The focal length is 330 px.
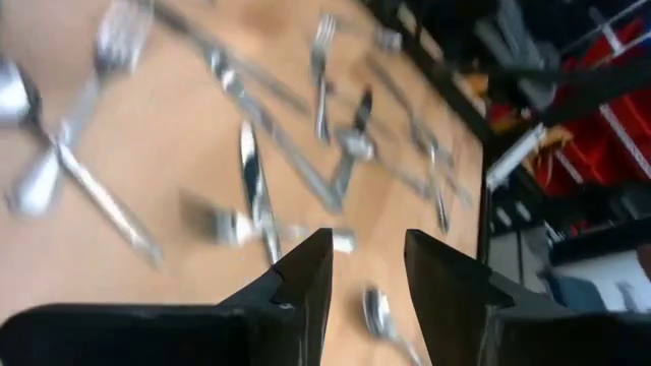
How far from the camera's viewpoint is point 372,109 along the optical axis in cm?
48.1

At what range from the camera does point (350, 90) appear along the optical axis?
0.464 metres

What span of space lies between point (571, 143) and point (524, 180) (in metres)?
1.652

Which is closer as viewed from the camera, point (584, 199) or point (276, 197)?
point (276, 197)

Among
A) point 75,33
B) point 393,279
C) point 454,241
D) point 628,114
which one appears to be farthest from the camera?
point 628,114

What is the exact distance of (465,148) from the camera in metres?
0.637

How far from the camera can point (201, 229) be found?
0.833 ft

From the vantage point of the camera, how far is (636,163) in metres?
1.842

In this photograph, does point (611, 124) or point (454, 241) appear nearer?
point (454, 241)

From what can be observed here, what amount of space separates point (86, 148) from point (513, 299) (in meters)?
0.266

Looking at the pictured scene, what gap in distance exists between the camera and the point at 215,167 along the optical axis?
28.3 centimetres

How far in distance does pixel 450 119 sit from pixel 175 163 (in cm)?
54.3

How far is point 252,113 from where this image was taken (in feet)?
1.095

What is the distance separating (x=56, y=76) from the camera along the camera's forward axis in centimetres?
23.3

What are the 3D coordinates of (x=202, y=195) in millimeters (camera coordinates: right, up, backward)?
(-102, -7, -266)

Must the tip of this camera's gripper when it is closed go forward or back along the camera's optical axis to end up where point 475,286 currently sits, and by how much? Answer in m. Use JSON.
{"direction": "back", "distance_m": 0.043}

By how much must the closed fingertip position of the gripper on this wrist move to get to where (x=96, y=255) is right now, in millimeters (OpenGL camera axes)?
(-157, -24, -96)

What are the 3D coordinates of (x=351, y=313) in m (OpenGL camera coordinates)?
(0.022, -0.120, -0.310)

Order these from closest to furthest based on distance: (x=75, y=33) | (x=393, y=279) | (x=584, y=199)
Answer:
(x=75, y=33) → (x=393, y=279) → (x=584, y=199)

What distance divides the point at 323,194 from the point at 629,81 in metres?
0.541

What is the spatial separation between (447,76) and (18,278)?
686 mm

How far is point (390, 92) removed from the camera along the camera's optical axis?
1.762 ft

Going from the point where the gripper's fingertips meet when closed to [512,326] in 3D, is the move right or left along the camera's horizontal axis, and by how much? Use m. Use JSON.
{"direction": "right", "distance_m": 0.019}

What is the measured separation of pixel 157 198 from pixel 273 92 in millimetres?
180

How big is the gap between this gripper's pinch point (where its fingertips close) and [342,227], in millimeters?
239

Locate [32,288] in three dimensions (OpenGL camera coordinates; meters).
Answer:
(-0.165, -0.057, -0.181)

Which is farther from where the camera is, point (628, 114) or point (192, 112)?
point (628, 114)
